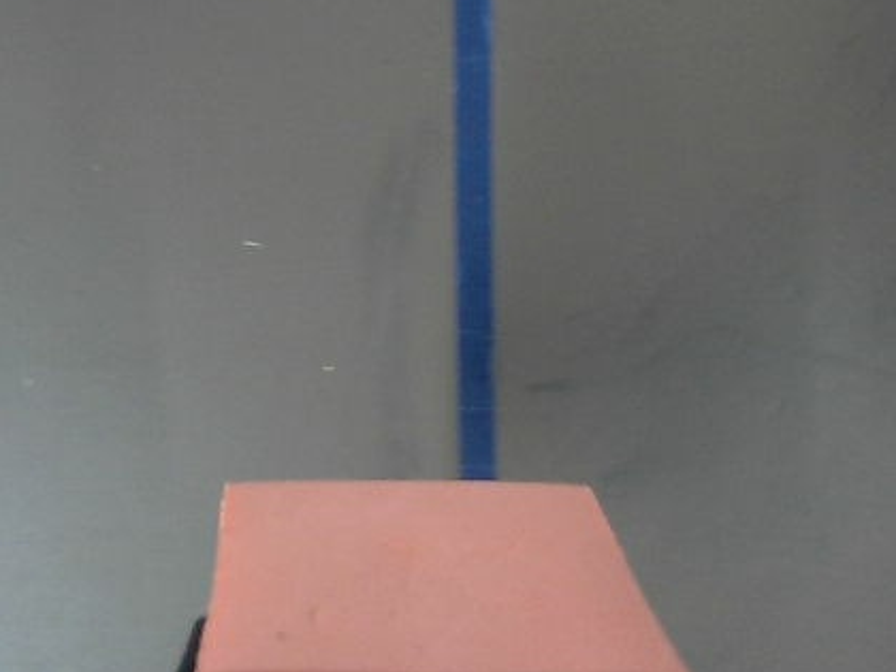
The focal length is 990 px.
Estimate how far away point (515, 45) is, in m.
0.260
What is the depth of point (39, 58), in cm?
26.2
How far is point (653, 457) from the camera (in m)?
0.269
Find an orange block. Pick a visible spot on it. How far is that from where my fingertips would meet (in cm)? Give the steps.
Where the fingertips would meet: pixel (415, 667), depth ≈ 16.0 cm
Orange block: pixel (429, 649), depth ≈ 12.3 cm
Ahead = object depth - fingertip depth = 12.3 - 16.0 = -3.7 cm
Right of the fingertips ≈ -0.1 cm
Down from the fingertips ≈ -1.6 cm
Total distance = √(ahead² + right² + down²) = √((-3.7)² + (-0.1)² + (-1.6)²) = 4.0 cm
